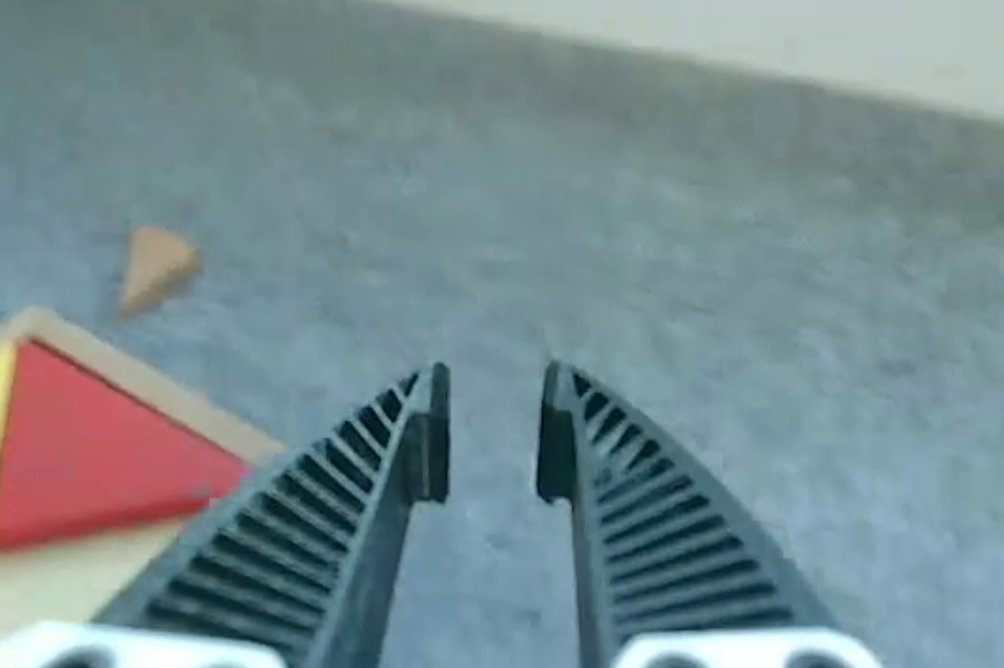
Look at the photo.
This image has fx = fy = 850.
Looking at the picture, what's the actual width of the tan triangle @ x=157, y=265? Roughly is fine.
approx. 21 millimeters
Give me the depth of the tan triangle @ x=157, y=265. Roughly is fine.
approx. 289 millimeters
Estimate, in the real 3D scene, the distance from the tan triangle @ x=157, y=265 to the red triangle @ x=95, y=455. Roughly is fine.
approx. 81 millimeters
